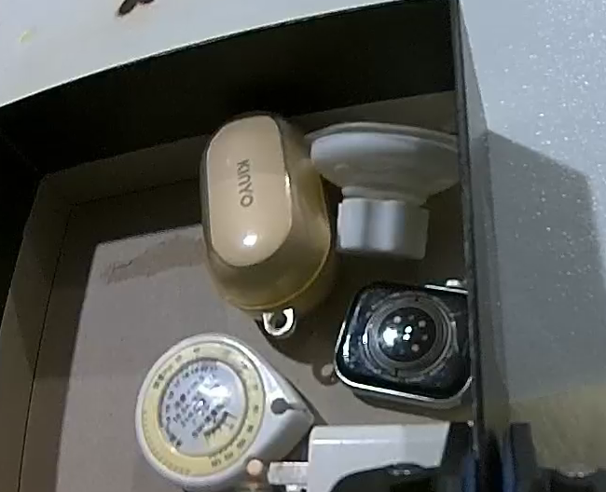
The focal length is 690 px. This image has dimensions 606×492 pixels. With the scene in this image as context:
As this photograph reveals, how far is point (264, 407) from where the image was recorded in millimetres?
211

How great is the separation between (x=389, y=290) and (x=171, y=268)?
0.097 metres

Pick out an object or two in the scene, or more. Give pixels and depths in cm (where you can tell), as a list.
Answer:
- round tape measure (210, 416): 21.5 cm
- beige earbud case (258, 210): 22.0 cm
- black box (469, 217)
- smartwatch (406, 339): 21.0 cm
- white round holder (384, 182): 21.2 cm

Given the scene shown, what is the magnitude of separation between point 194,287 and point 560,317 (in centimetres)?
13.6

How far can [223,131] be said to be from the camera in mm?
244

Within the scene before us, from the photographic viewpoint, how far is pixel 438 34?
0.213m

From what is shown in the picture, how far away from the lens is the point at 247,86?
0.245m

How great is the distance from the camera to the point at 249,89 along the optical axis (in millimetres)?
246

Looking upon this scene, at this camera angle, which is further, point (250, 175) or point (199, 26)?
point (199, 26)

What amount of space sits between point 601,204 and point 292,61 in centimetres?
11.7

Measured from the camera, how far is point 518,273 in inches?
8.65

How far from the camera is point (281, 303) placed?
0.720 feet

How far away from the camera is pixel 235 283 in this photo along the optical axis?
0.717 feet

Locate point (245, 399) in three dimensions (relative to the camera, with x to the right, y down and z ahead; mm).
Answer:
(-19, 47, 214)

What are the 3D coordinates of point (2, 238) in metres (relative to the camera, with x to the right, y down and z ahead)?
(-0.127, -0.004, 0.271)

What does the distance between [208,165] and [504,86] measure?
0.119 meters

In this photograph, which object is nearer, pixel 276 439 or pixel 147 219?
pixel 276 439
